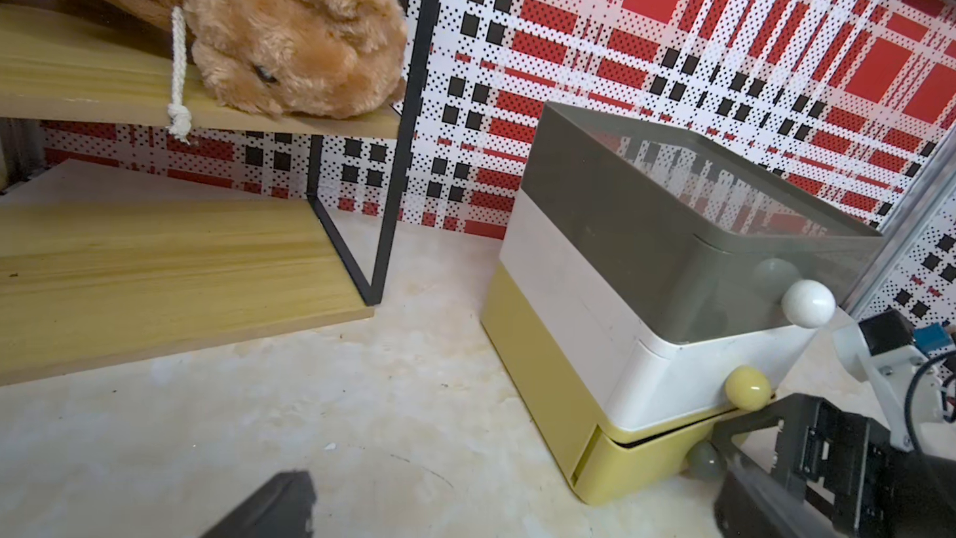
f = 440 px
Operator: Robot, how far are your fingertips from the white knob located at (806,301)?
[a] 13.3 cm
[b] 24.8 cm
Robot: [b]
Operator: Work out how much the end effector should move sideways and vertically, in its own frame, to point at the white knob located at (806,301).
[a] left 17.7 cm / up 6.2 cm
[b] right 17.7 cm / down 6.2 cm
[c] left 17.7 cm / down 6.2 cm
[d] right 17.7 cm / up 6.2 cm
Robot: [b]
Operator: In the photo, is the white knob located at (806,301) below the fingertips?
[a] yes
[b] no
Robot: [b]
